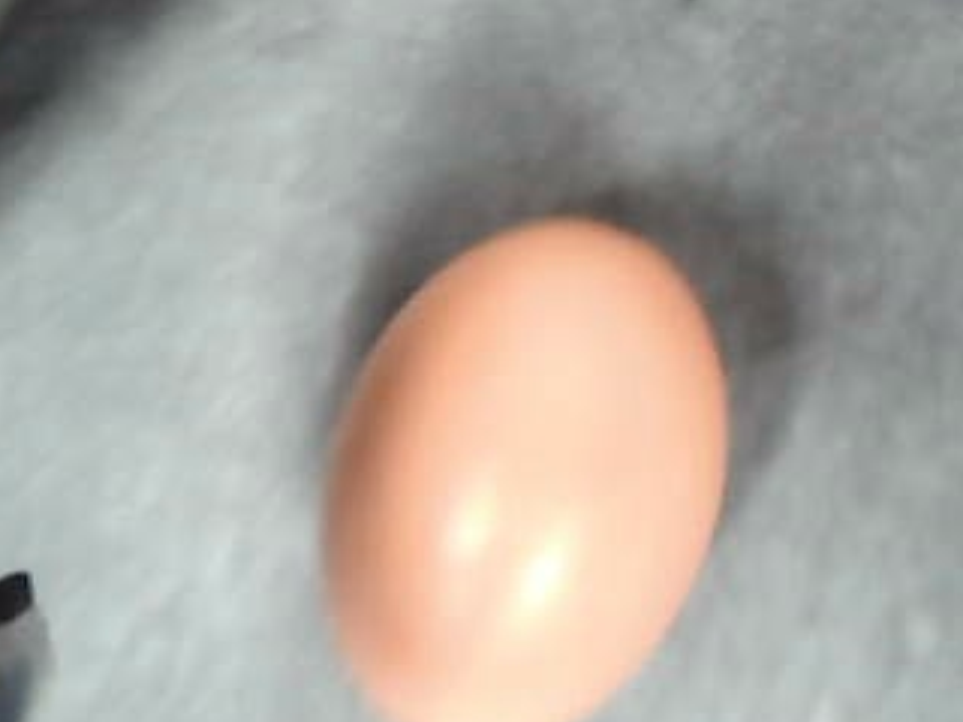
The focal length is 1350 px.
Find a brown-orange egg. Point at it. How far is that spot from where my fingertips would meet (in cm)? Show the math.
Where the fingertips would meet: at (519, 609), depth ≈ 13.4 cm
Brown-orange egg: at (528, 482), depth ≈ 13.9 cm
Forward = object depth − fingertip depth = 13.9 − 13.4 = 0.5 cm
Right of the fingertips ≈ 0.1 cm
Down from the fingertips ≈ -1.2 cm
Distance = √(forward² + right² + down²) = √(0.5² + 0.1² + (-1.2)²) = 1.3 cm
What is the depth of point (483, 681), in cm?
14.4
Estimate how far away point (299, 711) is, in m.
0.178
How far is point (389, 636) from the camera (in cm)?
14.5
